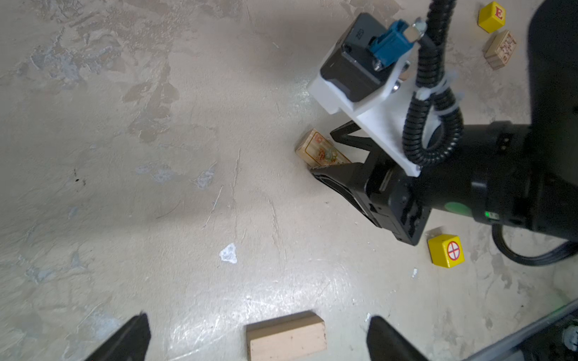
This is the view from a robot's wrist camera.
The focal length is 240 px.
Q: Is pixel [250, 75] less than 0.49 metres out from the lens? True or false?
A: true
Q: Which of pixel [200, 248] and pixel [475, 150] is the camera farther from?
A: pixel [200, 248]
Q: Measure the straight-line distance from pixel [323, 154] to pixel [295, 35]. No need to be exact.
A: about 0.14 metres
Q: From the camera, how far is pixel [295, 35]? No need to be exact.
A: about 0.28 metres
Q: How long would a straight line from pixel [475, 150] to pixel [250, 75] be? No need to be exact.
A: about 0.20 metres
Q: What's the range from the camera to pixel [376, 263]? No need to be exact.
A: about 0.29 metres
